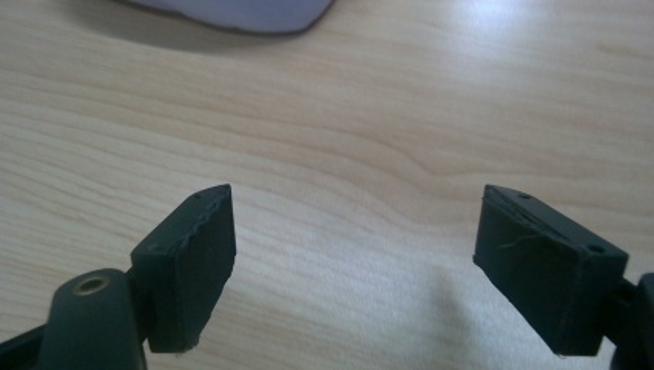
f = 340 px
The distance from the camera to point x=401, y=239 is 13.3 centimeters.
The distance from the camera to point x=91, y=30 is 23.0 centimeters.
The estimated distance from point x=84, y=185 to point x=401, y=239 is 14.9 centimeters.
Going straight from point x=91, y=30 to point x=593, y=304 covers 30.1 centimeters.
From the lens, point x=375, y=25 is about 20.8 centimeters away.
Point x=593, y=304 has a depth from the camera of 6.4 centimeters.
